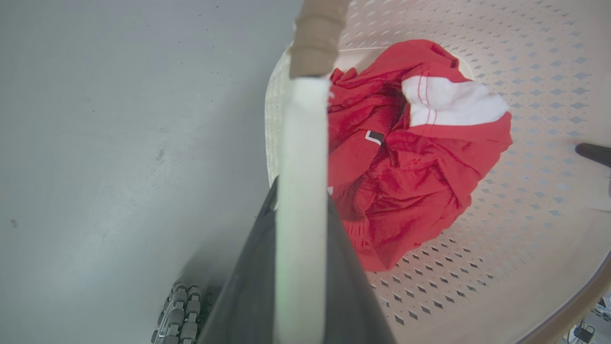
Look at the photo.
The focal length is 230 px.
Query: distance from camera to the point at (352, 171), in centimetres?
Result: 20.0 cm
Query: How far is the point at (400, 153) from where the picture was taken, in centimetres?
Result: 19.1 cm
Query: Give me the direct distance from the point at (400, 206) to the point at (352, 171). Report lengths in centimetres.
Result: 5.1 cm
Query: From the camera, how far is the point at (432, 180), in centimetres?
Result: 19.7 cm
